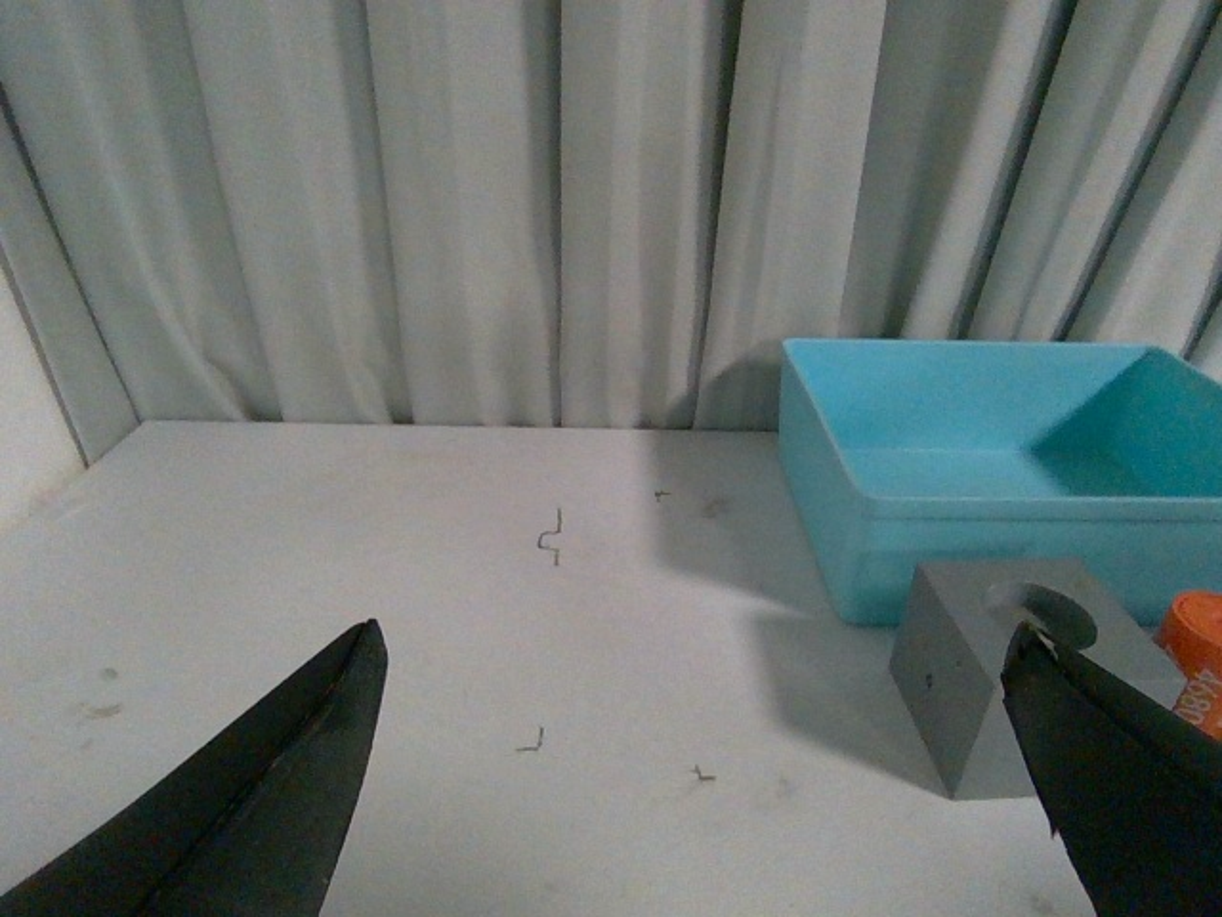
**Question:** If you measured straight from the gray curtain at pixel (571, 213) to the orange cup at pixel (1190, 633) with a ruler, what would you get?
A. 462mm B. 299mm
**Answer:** A

